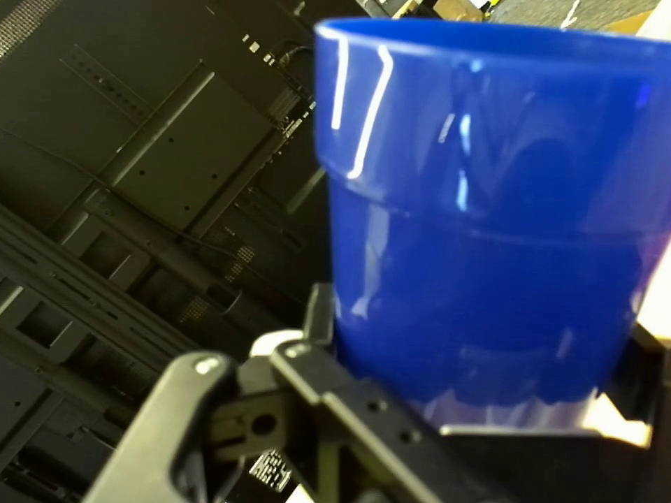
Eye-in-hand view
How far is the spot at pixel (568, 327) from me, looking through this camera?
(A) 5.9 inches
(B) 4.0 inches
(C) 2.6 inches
(B)
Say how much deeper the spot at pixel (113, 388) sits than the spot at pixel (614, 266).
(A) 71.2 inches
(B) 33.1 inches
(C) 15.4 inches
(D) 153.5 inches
(B)
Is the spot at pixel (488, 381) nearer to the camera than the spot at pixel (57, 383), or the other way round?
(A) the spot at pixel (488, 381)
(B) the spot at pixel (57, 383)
(A)
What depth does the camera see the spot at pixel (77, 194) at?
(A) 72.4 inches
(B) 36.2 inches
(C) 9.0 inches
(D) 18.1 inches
(B)
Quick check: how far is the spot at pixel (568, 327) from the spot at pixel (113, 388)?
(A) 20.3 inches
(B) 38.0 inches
(B)
